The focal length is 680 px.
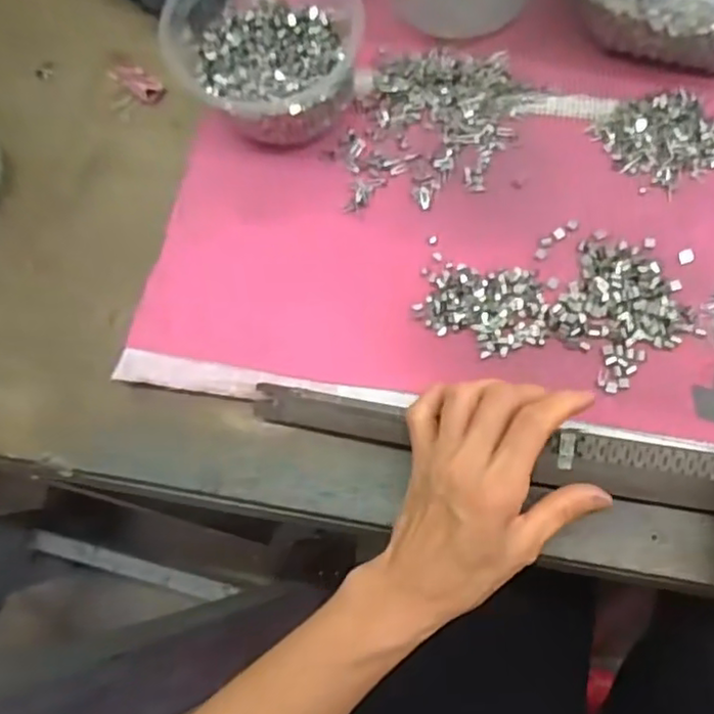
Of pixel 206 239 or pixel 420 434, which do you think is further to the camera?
pixel 206 239

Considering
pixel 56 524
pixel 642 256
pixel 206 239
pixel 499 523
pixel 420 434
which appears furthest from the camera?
pixel 56 524

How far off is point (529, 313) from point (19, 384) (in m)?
0.31

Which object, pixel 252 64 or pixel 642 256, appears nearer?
pixel 642 256

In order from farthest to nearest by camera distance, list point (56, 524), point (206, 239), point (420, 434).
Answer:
point (56, 524) > point (206, 239) > point (420, 434)

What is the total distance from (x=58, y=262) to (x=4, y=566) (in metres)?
0.60

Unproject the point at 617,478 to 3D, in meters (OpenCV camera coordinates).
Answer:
(0.145, 0.067, 0.353)

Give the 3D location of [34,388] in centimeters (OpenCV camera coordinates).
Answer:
(-18.8, 2.2, 45.1)

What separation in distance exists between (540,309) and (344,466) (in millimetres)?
150

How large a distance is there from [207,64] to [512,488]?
1.055 feet

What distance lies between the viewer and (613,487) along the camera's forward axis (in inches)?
13.92

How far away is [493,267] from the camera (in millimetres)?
416

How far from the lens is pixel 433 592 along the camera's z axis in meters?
0.33

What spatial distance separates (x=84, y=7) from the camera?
0.56 metres

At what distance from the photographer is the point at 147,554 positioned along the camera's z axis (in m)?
1.11

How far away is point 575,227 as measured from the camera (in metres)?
0.42

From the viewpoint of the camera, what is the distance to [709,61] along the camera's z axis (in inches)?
16.75

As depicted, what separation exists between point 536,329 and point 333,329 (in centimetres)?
12.3

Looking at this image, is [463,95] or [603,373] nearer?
[603,373]

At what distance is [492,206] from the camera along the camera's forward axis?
1.421ft

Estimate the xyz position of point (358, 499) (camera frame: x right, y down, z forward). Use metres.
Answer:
(0.003, 0.084, 0.392)

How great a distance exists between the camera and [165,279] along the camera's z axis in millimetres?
452

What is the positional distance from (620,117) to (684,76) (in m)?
0.06
